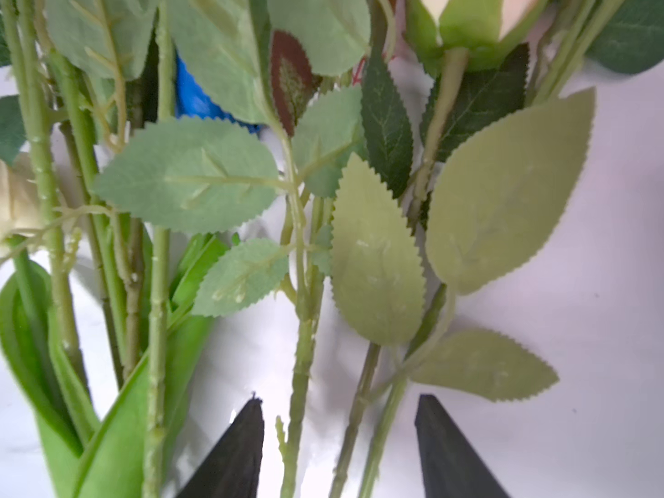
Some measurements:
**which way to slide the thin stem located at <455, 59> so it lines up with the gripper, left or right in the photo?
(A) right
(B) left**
(B)

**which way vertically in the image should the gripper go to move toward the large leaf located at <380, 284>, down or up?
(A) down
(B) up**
(B)

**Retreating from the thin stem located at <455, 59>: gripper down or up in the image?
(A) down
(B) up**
(A)

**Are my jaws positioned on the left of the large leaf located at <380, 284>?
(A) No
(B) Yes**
(B)

